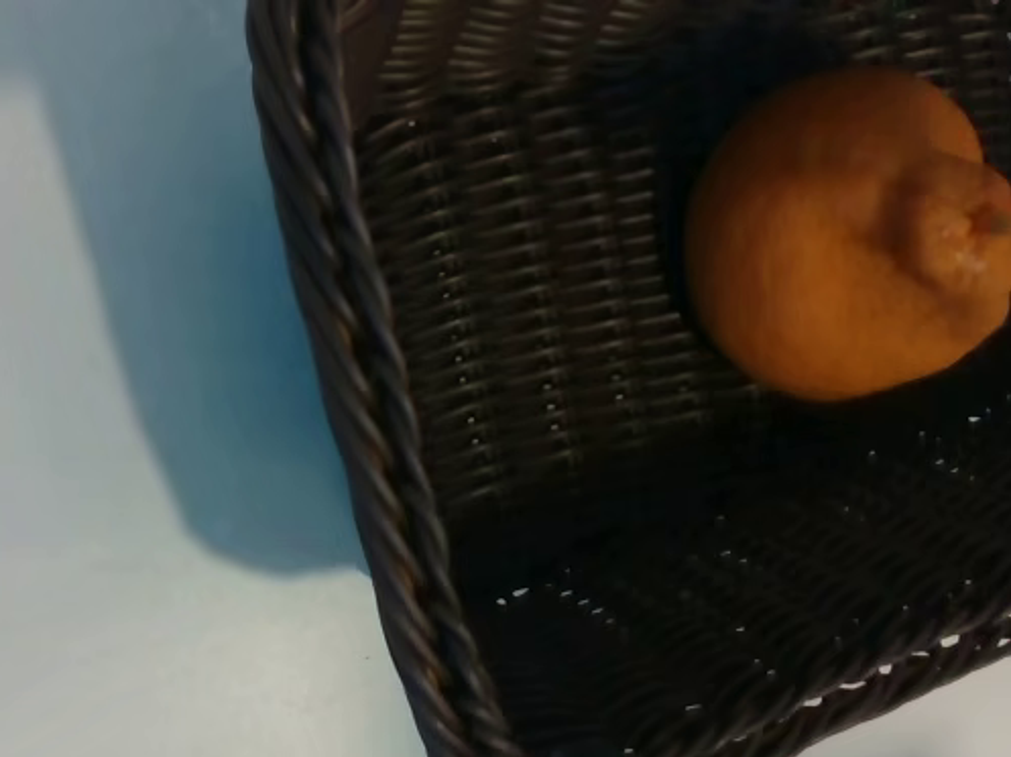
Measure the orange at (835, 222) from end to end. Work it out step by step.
Real size: about 8.9 cm
Edges: (758, 107), (936, 372)
Apparent size = sqrt((936 - 758)^2 + (372 - 107)^2) = 319 px
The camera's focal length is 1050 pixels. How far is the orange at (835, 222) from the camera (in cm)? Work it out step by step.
Distance = focal length * real size / apparent size = 1050 * 8.9 / 319 = 29.3 cm
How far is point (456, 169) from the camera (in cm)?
28.9
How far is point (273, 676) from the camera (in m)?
0.323
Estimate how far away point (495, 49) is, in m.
0.277
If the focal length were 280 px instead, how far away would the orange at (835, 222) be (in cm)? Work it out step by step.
Distance = focal length * real size / apparent size = 280 * 8.9 / 319 = 7.8 cm
